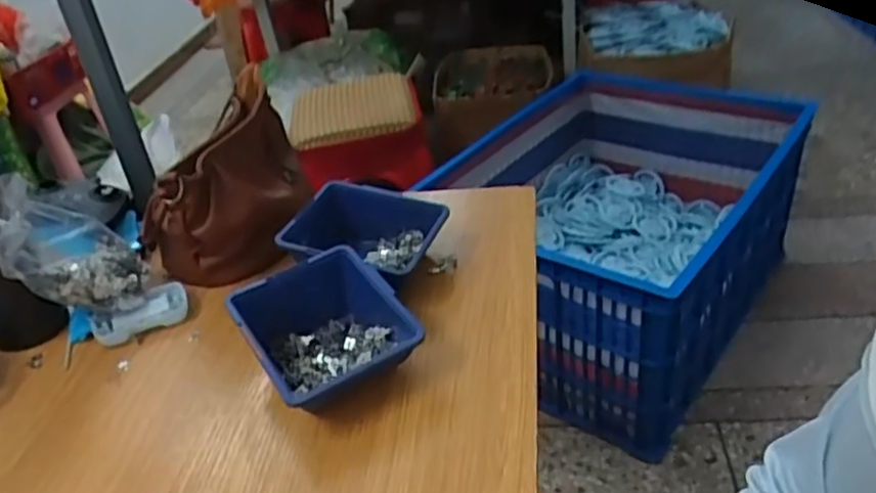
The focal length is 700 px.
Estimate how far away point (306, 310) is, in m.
0.55
